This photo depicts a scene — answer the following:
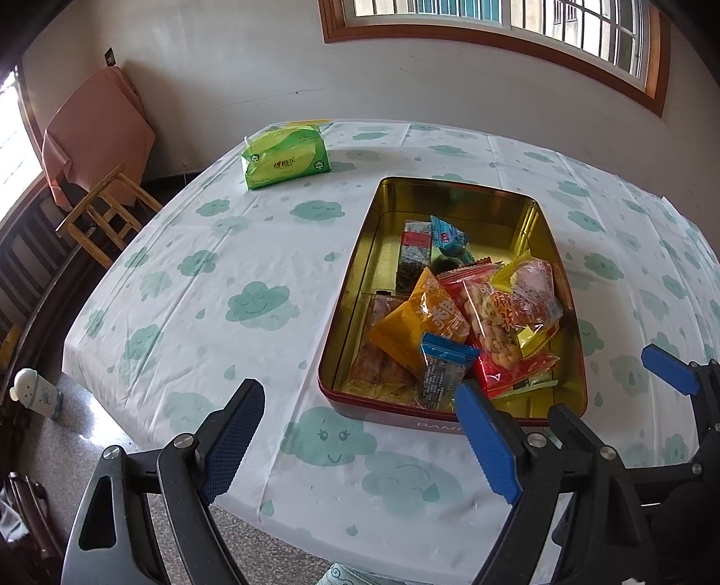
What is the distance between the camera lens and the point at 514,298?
6.12 inches

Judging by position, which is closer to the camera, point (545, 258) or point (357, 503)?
point (357, 503)

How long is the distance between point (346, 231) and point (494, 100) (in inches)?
42.50

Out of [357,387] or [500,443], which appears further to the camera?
[357,387]

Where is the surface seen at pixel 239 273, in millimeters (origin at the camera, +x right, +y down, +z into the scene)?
(-131, -22, 288)

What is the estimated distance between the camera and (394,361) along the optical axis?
191mm

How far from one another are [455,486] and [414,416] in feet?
0.228

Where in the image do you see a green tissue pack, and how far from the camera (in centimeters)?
(286, 157), 37.6 centimeters

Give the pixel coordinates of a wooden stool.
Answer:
(104,212)

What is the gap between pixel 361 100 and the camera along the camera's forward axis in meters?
1.067

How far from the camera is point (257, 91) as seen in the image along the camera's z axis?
1139 millimetres

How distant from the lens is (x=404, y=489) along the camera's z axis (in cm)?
15.1

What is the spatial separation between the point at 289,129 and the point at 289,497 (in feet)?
1.497

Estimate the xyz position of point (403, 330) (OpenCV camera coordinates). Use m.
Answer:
(0.029, 0.025, 0.188)

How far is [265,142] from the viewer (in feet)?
1.245

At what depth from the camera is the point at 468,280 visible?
19.2 centimetres

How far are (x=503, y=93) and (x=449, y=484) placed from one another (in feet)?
4.189

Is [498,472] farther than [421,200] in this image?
No

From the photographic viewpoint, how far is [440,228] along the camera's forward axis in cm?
25.2
